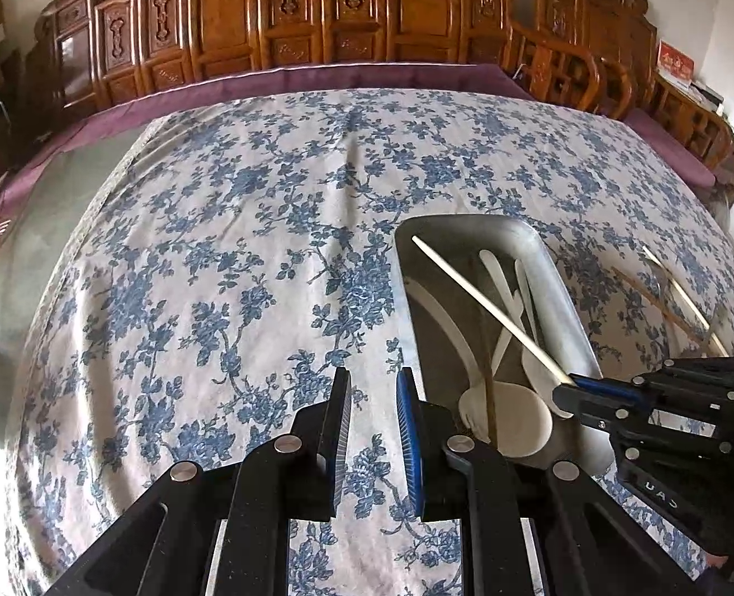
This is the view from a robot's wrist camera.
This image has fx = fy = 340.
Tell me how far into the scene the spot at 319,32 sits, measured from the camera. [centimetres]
It's about 91.9 centimetres away.
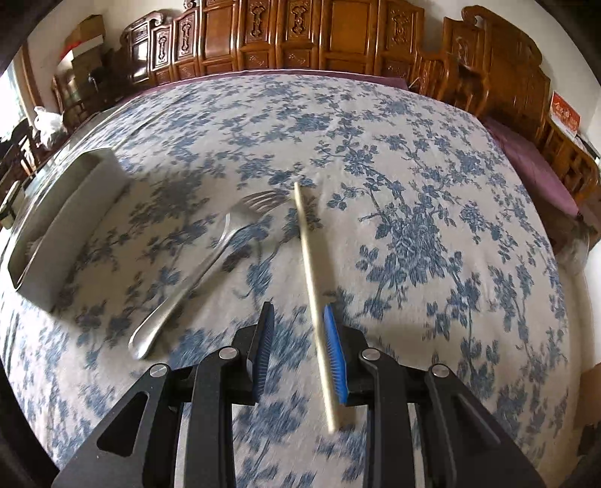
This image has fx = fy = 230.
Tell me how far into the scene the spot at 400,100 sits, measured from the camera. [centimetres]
It's about 35.3 centimetres away.
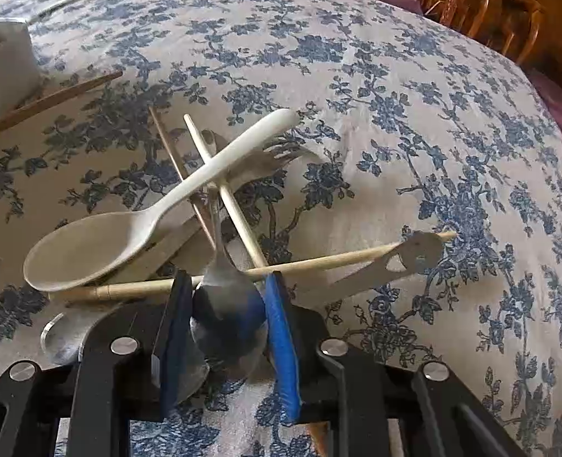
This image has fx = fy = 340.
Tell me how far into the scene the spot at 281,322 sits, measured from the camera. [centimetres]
It's about 9.6 centimetres away.
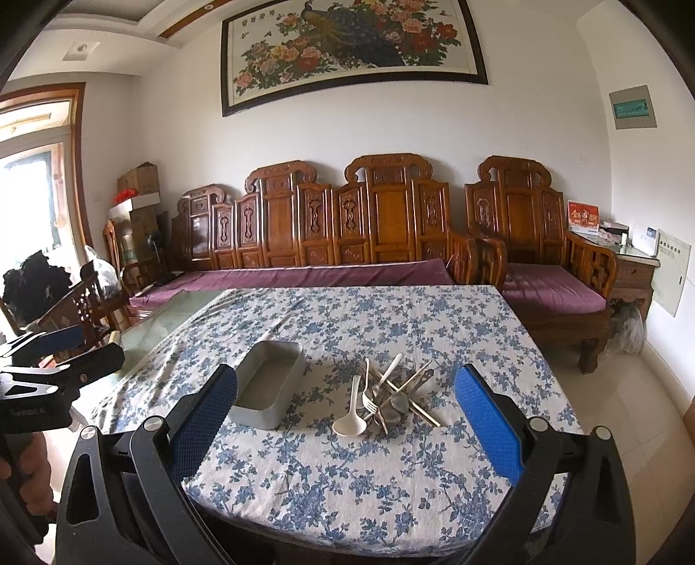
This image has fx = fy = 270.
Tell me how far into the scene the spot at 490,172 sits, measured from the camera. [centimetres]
It's about 132.3 centimetres away.
